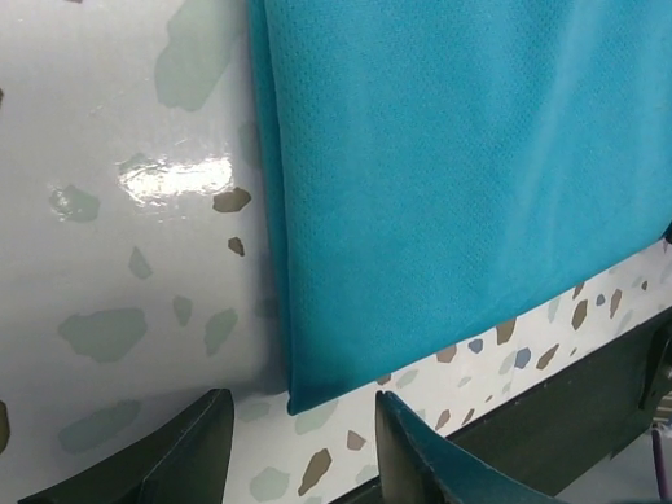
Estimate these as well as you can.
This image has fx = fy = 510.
Operator: how far is the teal cloth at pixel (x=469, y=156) away from the gripper tips
I need it in cm. Answer in JSON.
Robot: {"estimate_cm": 9.2}
